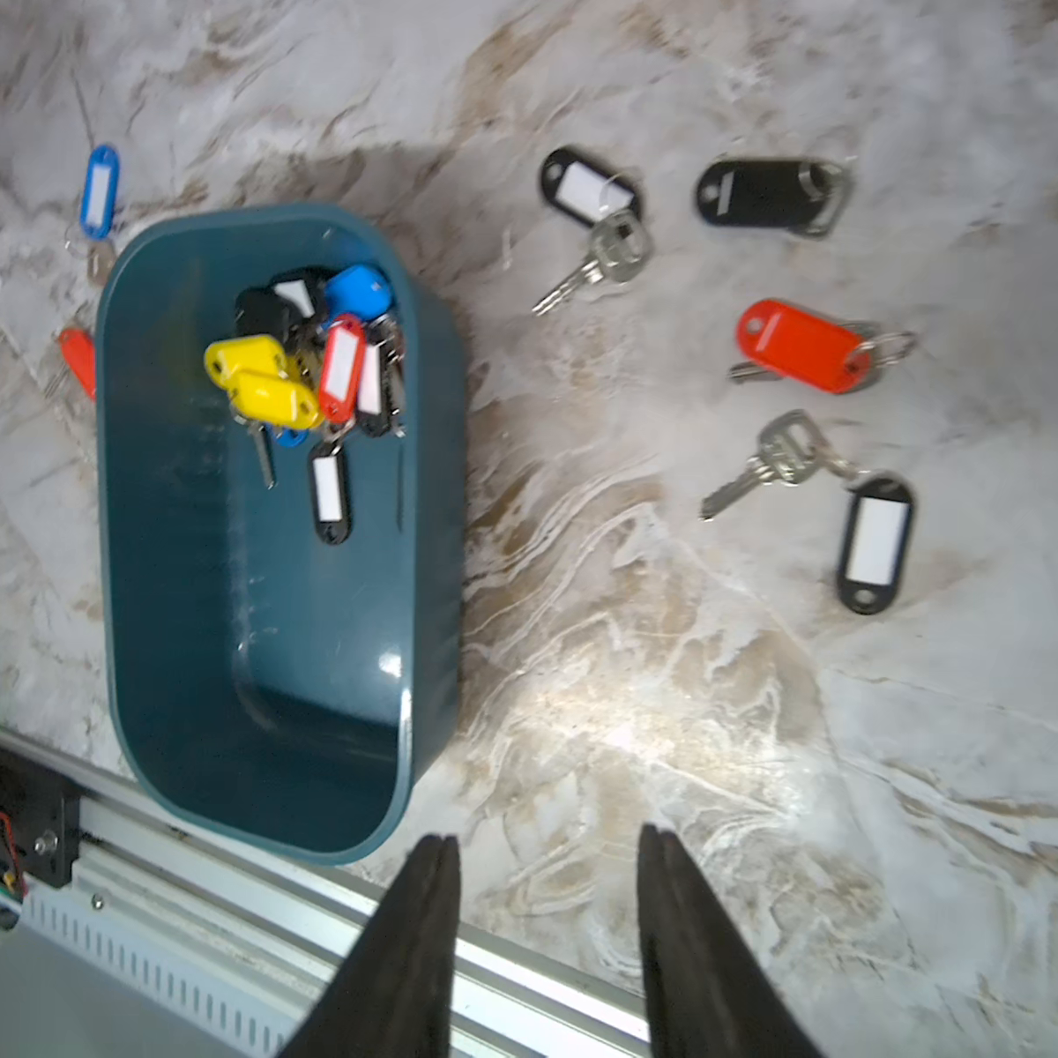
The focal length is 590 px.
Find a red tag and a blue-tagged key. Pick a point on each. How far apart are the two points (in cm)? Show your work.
Red tag: pixel (812, 350), depth: about 22.3 cm
Blue-tagged key: pixel (107, 163), depth: about 33.5 cm
Gap across the image: about 37.2 cm
Depth gap = 33.5 - 22.3 = 11.2 cm
Straight-line distance = sqrt(gap across the image^2 + depth gap^2) = sqrt(37.2^2 + 11.2^2) = 38.8 cm
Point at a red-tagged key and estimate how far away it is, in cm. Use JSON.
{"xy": [342, 358], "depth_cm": 27.9}
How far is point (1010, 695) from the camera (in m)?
0.21
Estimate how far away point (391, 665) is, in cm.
29.9
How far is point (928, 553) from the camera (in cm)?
21.9
